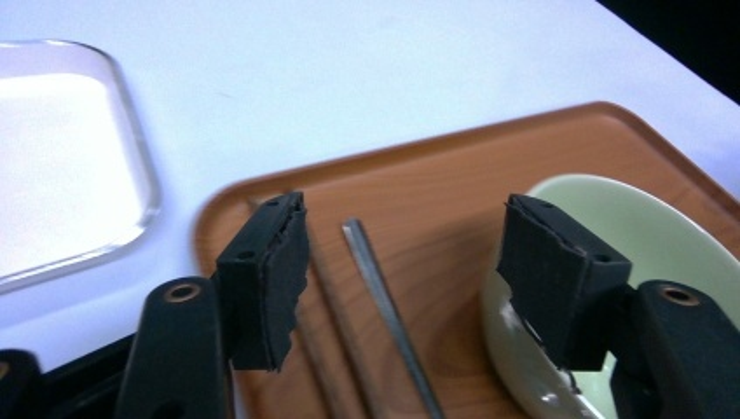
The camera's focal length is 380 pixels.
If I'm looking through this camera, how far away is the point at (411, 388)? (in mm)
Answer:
165
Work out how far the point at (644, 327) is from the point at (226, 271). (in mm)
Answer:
75
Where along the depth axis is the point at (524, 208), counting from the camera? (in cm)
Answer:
9.9
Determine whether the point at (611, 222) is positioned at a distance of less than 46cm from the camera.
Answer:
Yes.
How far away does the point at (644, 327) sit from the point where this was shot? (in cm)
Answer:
6.4
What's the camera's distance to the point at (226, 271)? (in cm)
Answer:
7.2
